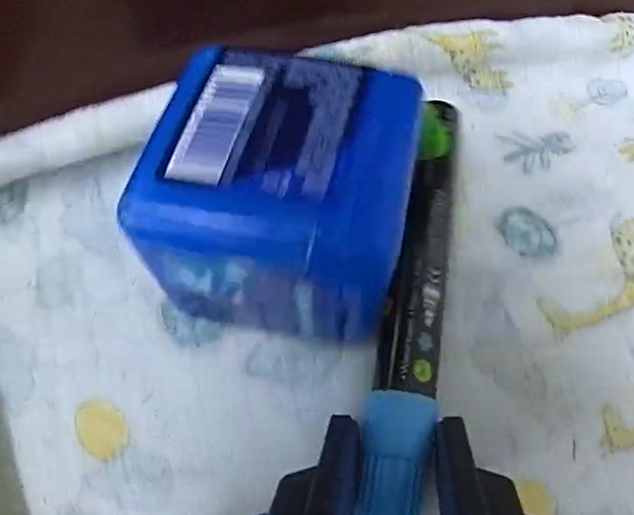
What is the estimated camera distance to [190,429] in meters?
0.12

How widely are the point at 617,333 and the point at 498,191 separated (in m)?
0.06

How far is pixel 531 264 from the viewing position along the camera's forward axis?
14.5 centimetres

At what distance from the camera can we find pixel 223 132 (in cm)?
10.0

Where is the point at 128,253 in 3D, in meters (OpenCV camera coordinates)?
(-0.058, -0.002, 0.146)

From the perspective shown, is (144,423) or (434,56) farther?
(434,56)

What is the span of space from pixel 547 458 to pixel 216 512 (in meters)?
0.09

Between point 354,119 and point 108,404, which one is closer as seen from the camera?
point 354,119

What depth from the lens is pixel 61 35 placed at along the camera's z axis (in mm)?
121

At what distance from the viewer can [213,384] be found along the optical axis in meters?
0.13

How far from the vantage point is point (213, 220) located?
0.09m

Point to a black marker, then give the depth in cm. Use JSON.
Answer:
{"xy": [426, 255], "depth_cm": 13.0}

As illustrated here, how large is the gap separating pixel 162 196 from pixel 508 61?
14.0 centimetres

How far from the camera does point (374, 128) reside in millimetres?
101

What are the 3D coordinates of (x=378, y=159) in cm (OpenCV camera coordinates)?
(1.2, -1.9, 9.8)

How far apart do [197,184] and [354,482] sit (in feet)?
0.23

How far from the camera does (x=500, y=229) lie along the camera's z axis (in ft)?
0.49

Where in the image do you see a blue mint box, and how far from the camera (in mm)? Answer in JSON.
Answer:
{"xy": [270, 205], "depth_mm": 93}

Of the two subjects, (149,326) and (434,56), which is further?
(434,56)
